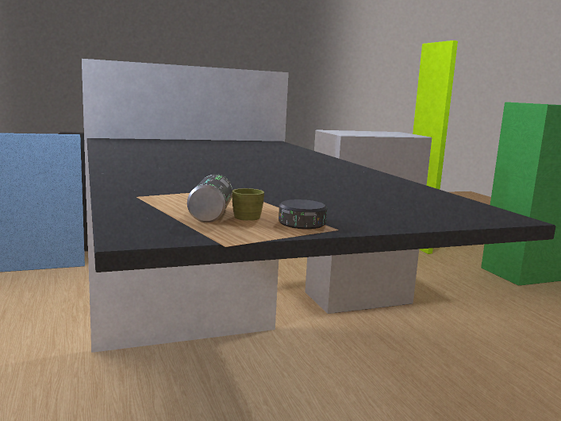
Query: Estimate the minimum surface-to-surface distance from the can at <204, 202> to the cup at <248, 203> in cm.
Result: roughly 0.5 centimeters
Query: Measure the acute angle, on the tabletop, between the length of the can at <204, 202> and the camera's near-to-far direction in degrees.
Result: roughly 1 deg
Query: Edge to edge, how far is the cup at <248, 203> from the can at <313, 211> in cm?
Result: roughly 3.1 centimeters
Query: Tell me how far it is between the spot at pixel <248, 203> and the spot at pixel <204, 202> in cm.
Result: roughly 7.9 centimeters
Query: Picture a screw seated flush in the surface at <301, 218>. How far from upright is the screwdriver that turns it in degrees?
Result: roughly 90 deg
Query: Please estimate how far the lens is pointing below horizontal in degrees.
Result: roughly 13 deg
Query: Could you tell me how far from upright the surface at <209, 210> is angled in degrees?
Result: roughly 0 deg
